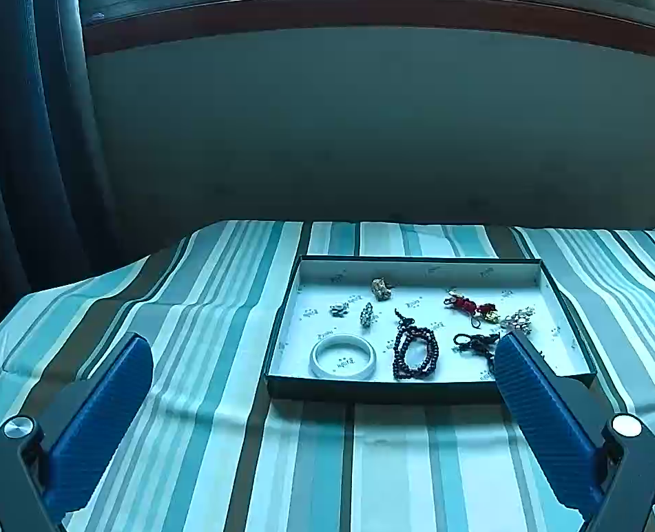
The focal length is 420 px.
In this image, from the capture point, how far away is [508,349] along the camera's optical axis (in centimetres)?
10.7

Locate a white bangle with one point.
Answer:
[343,356]

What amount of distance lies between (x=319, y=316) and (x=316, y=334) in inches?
1.29

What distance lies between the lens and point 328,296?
1.760 ft

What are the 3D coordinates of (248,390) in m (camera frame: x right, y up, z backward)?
(-0.079, -0.128, -0.414)

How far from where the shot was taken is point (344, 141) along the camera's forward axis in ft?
2.878

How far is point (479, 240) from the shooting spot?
0.669 metres

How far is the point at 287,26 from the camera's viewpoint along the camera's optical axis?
0.739m

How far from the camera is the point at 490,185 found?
2.981ft

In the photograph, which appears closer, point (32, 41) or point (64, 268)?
point (32, 41)

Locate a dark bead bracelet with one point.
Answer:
(416, 353)

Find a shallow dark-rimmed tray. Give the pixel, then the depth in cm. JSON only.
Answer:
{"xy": [434, 391], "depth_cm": 37.6}

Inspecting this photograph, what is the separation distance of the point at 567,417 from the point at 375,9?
82.5cm

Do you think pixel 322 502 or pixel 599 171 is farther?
pixel 599 171

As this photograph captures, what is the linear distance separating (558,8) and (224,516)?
0.996m

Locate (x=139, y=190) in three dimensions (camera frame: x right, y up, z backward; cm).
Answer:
(-46.9, 17.9, -97.1)

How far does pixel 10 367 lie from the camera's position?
407 millimetres

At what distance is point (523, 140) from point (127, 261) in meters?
1.061

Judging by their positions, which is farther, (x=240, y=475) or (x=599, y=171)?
(x=599, y=171)

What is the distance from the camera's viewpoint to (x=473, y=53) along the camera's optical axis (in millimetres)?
747

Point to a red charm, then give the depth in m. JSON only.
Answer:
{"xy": [471, 306], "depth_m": 0.490}
